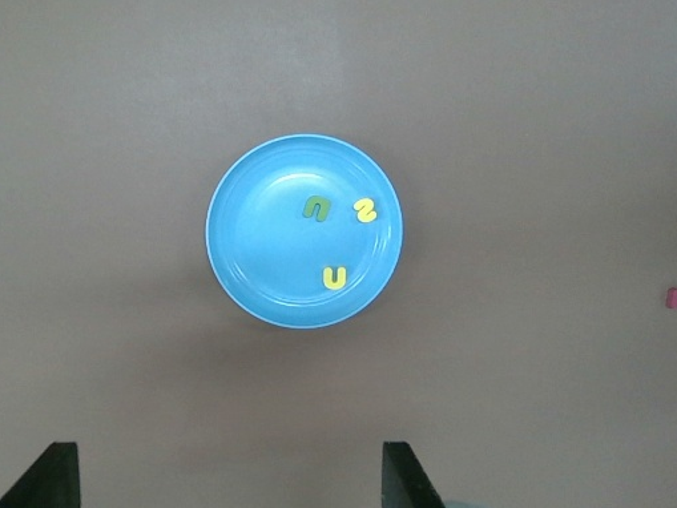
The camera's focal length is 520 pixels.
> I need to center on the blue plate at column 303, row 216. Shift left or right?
With respect to the fingers, the blue plate is located on the right.
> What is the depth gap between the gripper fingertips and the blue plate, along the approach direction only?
The approach depth from the fingertips to the blue plate is about 378 mm.
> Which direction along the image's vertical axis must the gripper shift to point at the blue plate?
In the wrist camera image, pointing straight at the blue plate requires the gripper to move up.
